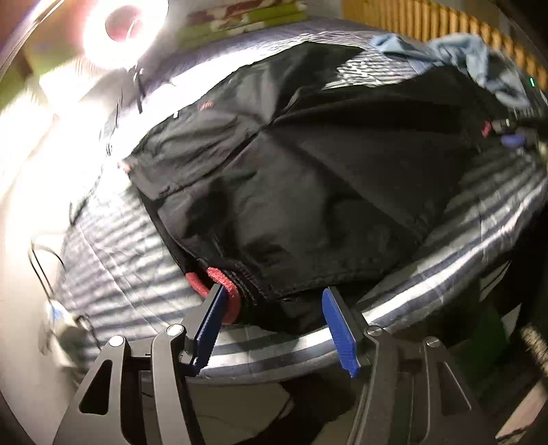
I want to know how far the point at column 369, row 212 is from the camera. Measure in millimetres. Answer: 185 mm
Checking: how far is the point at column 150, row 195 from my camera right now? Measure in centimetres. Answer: 24.8 cm
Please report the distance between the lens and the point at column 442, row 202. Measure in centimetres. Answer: 17.1 cm
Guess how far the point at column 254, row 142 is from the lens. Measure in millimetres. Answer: 252 mm
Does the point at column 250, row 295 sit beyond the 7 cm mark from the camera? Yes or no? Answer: Yes
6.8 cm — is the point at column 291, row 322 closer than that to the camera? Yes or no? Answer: No
